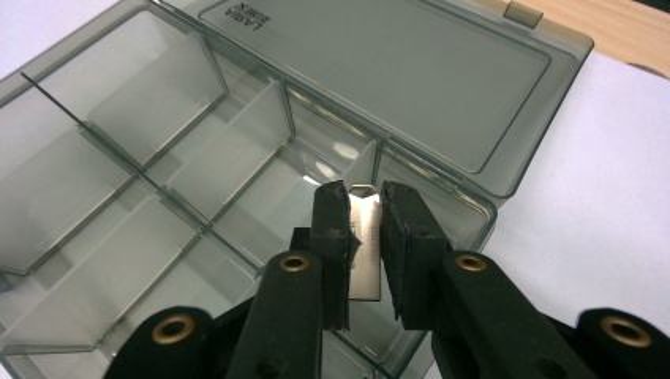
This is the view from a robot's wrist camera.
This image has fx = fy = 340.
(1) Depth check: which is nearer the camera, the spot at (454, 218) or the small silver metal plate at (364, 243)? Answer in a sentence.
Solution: Depth-wise, of the spot at (454, 218) and the small silver metal plate at (364, 243), the nearer is the small silver metal plate at (364, 243).
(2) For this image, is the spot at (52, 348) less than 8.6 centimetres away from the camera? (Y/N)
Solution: N
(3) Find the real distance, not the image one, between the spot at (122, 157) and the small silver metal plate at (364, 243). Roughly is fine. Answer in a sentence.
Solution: Measured in 3D, the distance from the spot at (122, 157) to the small silver metal plate at (364, 243) is 13 centimetres.
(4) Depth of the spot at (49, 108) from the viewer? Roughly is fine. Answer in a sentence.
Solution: Relative to the camera, the spot at (49, 108) sits at a depth of 16 centimetres.
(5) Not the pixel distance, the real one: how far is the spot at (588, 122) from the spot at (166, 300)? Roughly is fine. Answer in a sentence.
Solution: The distance of the spot at (588, 122) from the spot at (166, 300) is about 22 centimetres.
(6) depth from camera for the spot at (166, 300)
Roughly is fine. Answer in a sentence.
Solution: The camera is separated from the spot at (166, 300) by 14 centimetres.
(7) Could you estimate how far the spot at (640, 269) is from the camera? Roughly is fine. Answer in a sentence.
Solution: From the look of it, the spot at (640, 269) is 14 centimetres from the camera.
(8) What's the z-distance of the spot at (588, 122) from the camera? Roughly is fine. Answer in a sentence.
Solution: From the look of it, the spot at (588, 122) is 18 centimetres from the camera.
